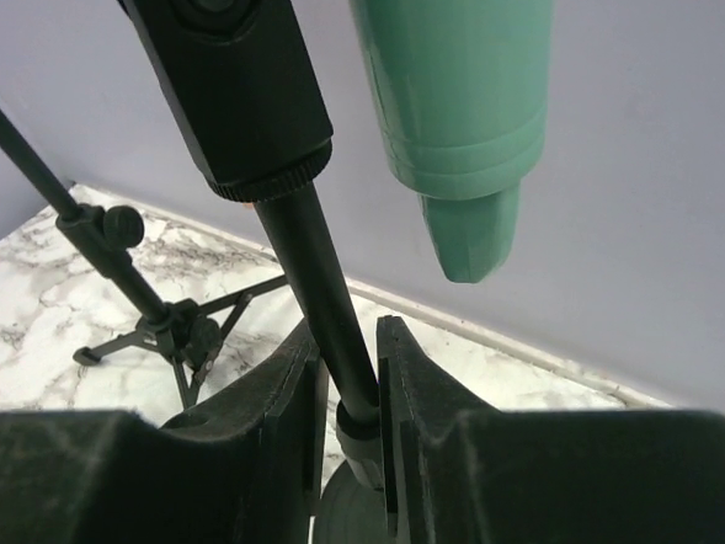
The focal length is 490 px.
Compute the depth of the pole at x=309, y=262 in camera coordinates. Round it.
10 cm

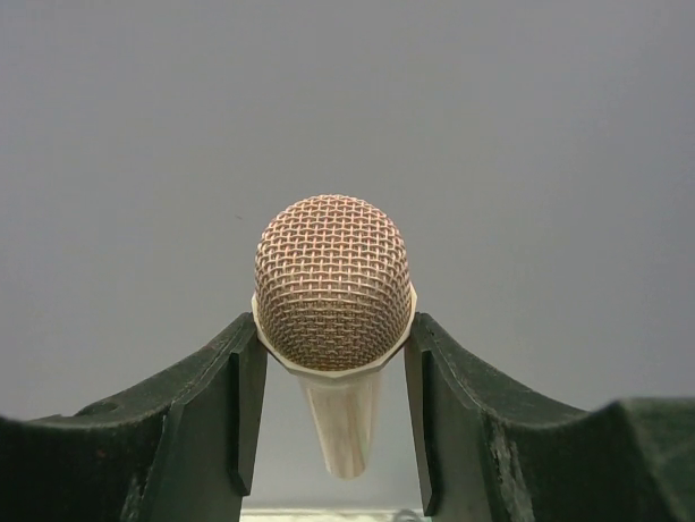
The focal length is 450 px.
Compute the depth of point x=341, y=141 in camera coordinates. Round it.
51 cm

